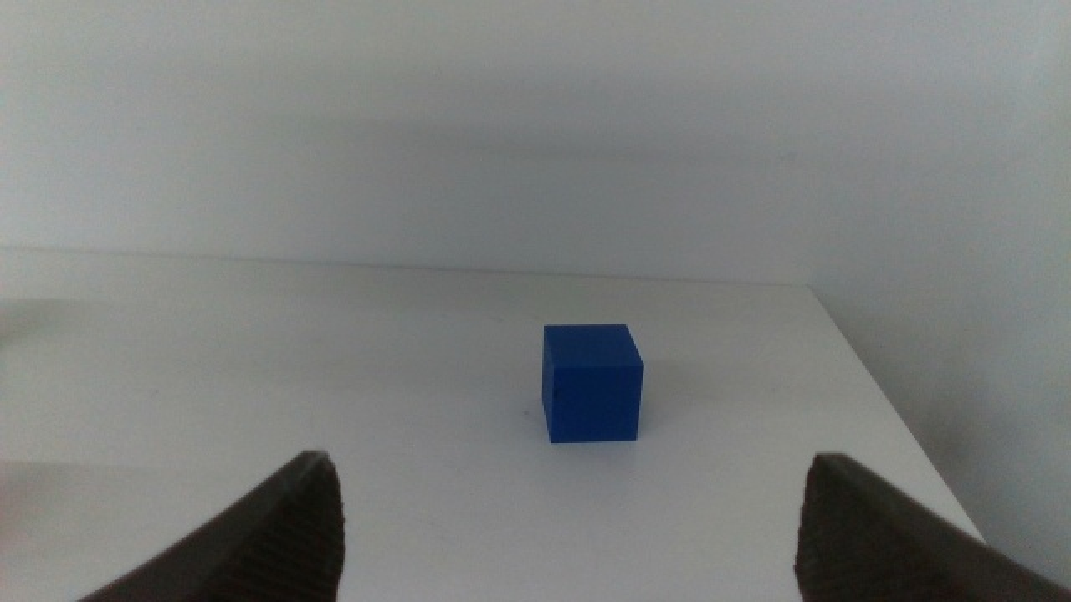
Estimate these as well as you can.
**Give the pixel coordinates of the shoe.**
I can't spot any shoe.

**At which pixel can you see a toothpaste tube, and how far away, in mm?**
I can't tell, because I don't see any toothpaste tube.

**Where in the image can you see a blue cube?**
(589,383)

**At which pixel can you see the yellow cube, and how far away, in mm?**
There isn't a yellow cube in this view.

